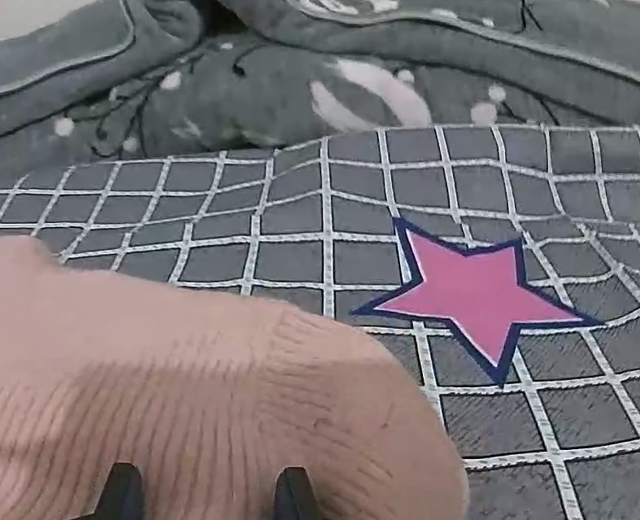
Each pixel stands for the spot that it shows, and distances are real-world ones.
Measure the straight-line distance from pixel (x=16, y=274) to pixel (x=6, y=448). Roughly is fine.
4 inches
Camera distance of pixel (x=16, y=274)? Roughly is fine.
8 inches
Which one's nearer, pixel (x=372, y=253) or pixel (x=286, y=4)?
Pixel (x=372, y=253)
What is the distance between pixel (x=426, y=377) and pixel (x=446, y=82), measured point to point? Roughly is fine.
11 inches
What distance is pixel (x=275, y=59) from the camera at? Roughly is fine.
16 inches
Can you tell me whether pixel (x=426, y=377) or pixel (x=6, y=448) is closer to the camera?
Pixel (x=6, y=448)
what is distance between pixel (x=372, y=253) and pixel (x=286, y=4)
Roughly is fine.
10 inches
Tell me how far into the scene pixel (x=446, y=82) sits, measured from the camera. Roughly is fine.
15 inches
